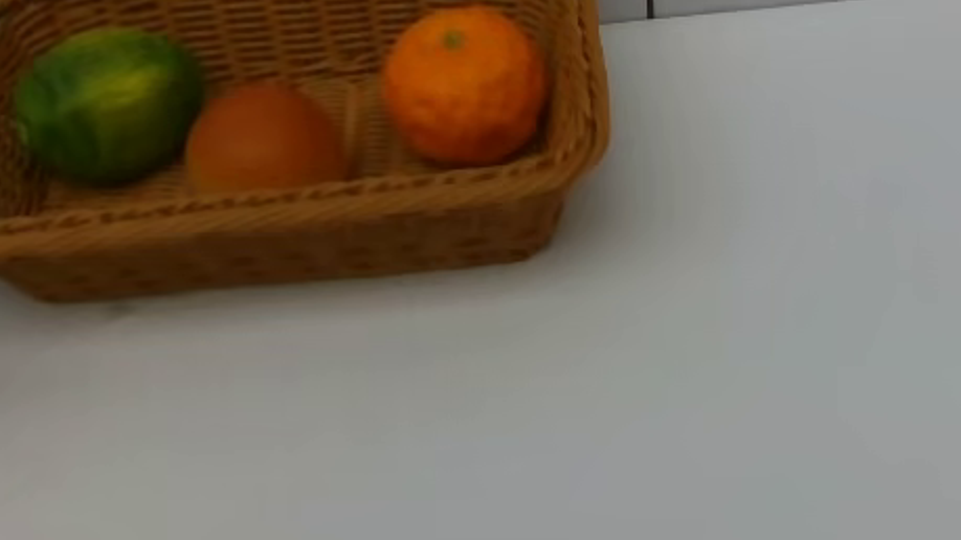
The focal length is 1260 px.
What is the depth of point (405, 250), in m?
0.553
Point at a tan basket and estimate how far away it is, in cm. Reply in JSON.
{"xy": [315, 19], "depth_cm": 65.7}
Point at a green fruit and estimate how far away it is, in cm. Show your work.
Location: (112, 101)
Edge pixels: (108, 28), (108, 185)
Size in the image = 185 - 28 = 157 px
Physical size ~ 7.2 cm
Distance from the camera = focal length * physical size / size in the image = 1260 * 7.2 / 157 = 57.8 cm
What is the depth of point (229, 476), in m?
0.498
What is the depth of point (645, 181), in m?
0.609
